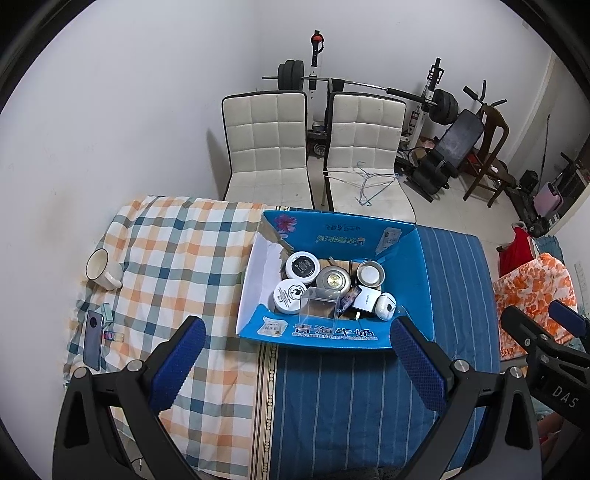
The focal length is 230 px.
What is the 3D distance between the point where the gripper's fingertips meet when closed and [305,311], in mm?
314

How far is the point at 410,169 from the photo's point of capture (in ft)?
5.572

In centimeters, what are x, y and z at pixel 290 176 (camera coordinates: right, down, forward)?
(-3.6, -38.4, 112.2)

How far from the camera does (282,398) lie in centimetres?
37.3

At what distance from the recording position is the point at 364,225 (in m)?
0.458

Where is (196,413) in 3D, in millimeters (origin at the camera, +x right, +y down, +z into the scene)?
(-206, 333, 341)

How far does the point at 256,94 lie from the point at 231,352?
1019 millimetres

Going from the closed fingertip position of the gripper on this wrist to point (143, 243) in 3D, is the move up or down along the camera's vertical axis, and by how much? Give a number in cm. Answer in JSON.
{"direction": "up", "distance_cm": 5.6}

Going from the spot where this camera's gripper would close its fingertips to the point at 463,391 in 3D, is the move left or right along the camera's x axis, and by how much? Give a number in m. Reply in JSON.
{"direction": "right", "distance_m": 0.056}

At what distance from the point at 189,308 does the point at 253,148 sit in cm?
87.6

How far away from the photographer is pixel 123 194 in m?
0.564

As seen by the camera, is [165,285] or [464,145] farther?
[464,145]

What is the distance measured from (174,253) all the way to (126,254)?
16.8 centimetres

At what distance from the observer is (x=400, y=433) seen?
1.053 feet

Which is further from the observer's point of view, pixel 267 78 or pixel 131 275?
pixel 267 78

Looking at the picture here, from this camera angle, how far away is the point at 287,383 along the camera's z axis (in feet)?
1.277

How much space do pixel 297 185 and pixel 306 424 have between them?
993 millimetres

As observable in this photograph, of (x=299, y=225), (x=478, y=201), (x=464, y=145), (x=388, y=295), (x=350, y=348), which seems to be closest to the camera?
(x=350, y=348)

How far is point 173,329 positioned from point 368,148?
116.6cm

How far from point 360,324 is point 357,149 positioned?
95.9cm

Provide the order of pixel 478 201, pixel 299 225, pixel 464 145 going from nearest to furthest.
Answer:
pixel 299 225
pixel 464 145
pixel 478 201

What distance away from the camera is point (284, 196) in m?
1.045

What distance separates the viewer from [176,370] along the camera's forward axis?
0.251 feet

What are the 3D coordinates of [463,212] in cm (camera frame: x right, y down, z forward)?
(148.8, -34.0, 160.6)

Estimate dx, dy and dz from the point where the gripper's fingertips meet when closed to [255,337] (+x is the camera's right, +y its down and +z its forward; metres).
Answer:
(-0.065, 0.100, 0.202)

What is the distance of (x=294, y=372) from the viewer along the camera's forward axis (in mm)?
401

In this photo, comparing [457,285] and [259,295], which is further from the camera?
[457,285]
